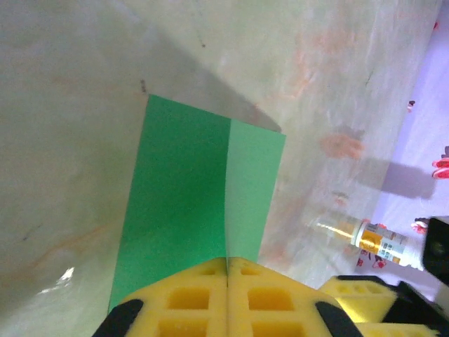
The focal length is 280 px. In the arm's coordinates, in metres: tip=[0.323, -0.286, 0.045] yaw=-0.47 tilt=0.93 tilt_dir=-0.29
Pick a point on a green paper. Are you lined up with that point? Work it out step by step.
Green paper: pixel (173, 227)
Going straight down, the gripper lands at: (169, 224)
Gap right in the picture ≈ 0.003 m
Gap up in the picture ≈ -0.003 m
Picture right, in the arm's axes = (cos(yaw), sin(yaw)) = (cos(-0.47), sin(-0.47)) = (0.892, -0.453)
Picture up, in the arm's axes = (-sin(yaw), cos(yaw)) = (0.453, 0.892)
Move = gap right × picture right + gap up × picture up = 0.003 × (0.892, -0.453) + (-0.003) × (0.453, 0.892) = (0.001, -0.004) m
Goal = tip + move = (0.323, -0.286) + (0.001, -0.004) = (0.324, -0.290) m
Distance to move = √(0.001² + (-0.004)²) = 0.004 m
Lined up (within 0.02 m)? 0.004 < 0.02, so yes
